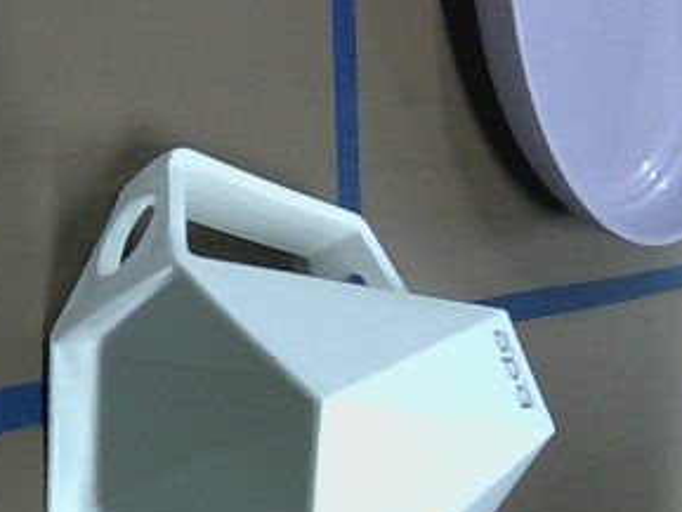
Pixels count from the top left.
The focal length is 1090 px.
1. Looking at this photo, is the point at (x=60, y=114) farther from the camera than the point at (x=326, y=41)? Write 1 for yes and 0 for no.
0
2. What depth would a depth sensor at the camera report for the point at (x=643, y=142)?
43.8 cm
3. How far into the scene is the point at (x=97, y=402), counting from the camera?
22.5 cm
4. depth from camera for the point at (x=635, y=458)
45.3 cm
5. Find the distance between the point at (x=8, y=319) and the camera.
22.5 cm
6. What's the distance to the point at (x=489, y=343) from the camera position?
25.2 cm
